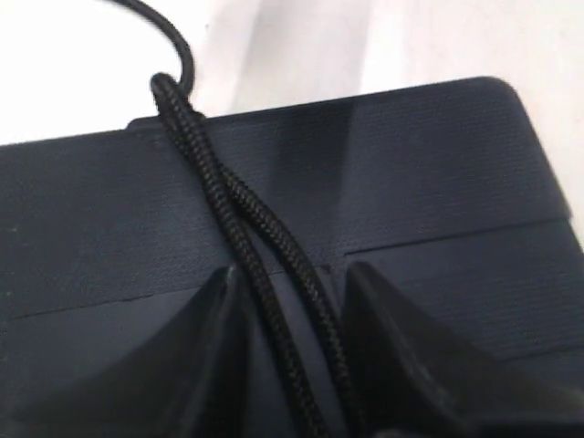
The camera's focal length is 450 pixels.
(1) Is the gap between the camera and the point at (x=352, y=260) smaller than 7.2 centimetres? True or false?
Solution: false
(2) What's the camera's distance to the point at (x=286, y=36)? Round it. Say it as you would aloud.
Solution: twenty-five centimetres
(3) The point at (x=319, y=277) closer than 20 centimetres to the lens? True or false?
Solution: true
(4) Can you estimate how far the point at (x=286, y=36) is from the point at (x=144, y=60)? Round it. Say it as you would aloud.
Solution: eight centimetres
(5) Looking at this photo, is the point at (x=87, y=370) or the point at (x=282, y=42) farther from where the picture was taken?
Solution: the point at (x=282, y=42)
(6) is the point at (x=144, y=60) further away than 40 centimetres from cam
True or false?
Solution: false
